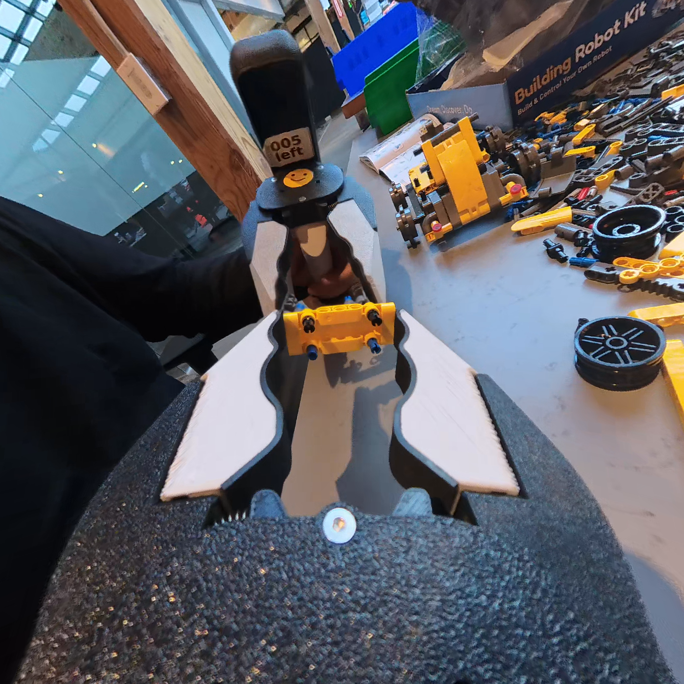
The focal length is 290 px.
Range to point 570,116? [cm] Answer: ~29.8 centimeters
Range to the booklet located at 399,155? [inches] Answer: ~19.0 inches
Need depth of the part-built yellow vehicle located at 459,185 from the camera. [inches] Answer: ~9.5 inches
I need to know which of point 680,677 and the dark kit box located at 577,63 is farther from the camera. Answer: the dark kit box located at 577,63
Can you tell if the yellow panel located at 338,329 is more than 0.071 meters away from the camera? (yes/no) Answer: yes
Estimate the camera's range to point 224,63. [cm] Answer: ~381.2 centimeters
